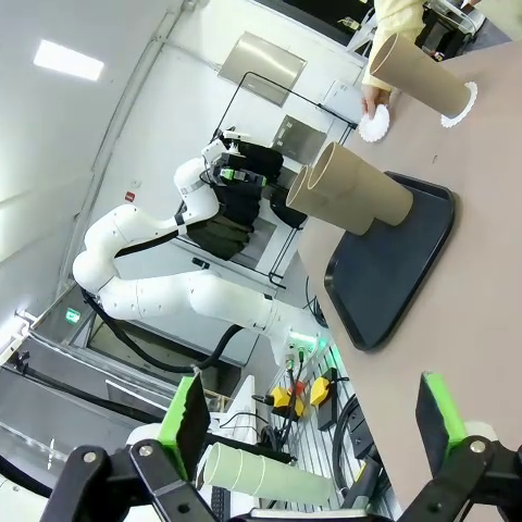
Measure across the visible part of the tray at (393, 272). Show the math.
Actual size ≈ 26.5 cm
Edges: (344, 325), (428, 183)
Apparent size = √((428 - 344)² + (325 - 183)²) = 165 px
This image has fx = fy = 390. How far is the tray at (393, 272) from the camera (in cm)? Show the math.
Distance = focal length · actual size / apparent size = 390 · 26.5 / 165 = 62.6 cm
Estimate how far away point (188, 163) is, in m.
1.088
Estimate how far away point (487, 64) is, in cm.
54.5
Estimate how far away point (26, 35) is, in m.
1.700
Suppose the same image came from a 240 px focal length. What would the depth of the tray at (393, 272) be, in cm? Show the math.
Distance = focal length · actual size / apparent size = 240 · 26.5 / 165 = 38.5 cm
